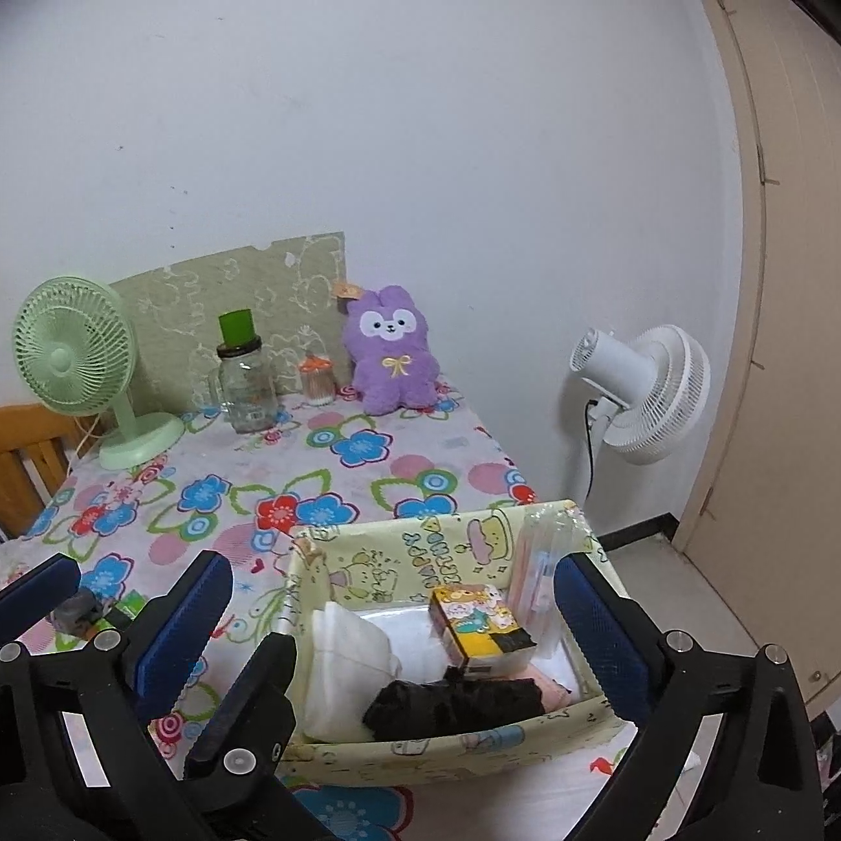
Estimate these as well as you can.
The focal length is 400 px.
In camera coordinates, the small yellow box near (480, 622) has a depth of 23.1 centimeters.
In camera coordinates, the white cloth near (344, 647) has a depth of 20.9 centimeters.
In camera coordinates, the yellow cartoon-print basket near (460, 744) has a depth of 13.0 centimeters.
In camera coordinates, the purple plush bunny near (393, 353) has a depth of 60.1 centimeters.
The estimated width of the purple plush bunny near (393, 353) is 12.5 centimeters.
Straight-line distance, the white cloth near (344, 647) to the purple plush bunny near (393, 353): 46.9 centimeters.
